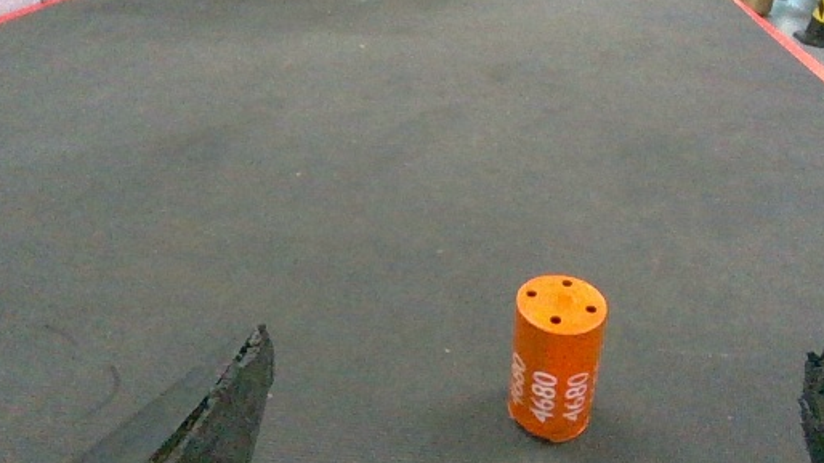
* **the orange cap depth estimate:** 30.7 centimetres
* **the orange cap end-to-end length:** 8.8 centimetres
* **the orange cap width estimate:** 4.3 centimetres
